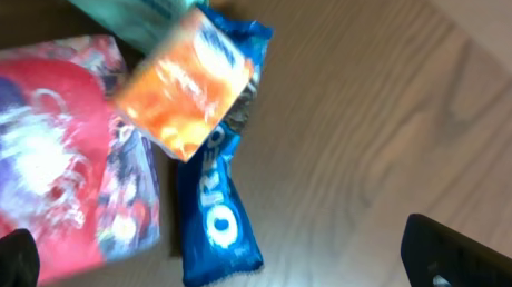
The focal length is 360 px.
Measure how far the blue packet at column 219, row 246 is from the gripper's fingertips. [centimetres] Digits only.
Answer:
16.3
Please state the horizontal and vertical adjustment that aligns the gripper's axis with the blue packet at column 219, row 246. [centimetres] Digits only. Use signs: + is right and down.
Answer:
0.6, 11.1
